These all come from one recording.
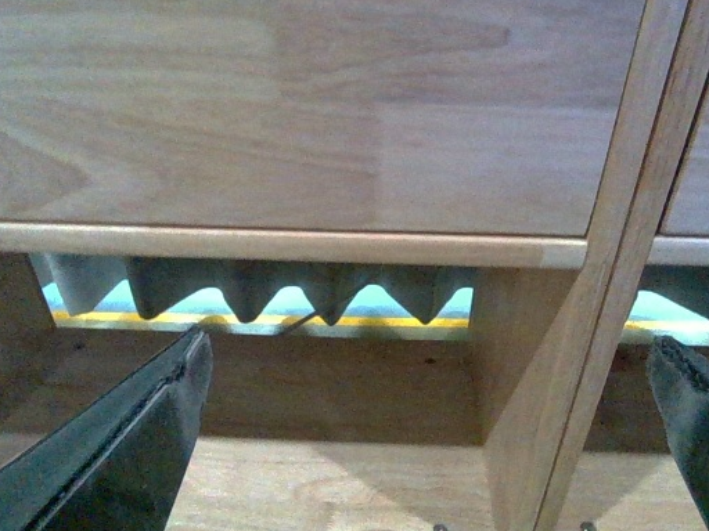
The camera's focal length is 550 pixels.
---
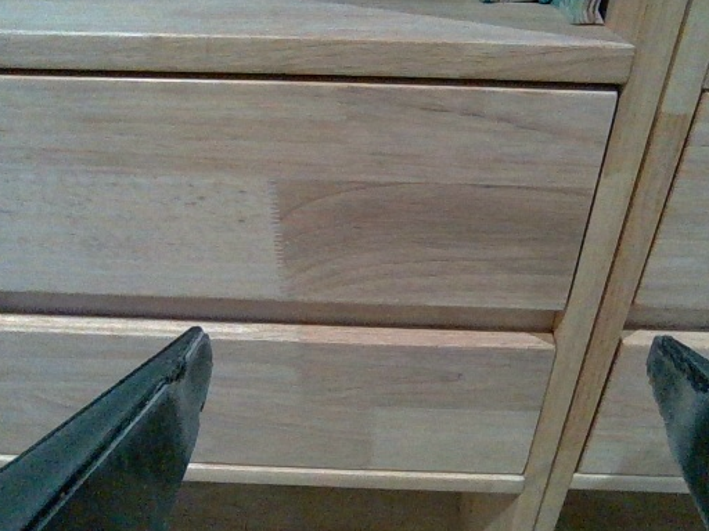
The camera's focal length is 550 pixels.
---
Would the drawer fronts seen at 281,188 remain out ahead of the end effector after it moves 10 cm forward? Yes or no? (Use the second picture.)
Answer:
Yes.
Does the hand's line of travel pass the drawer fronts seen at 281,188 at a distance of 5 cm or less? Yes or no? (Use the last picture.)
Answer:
No.
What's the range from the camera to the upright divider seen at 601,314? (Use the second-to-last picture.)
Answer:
34.2 cm.
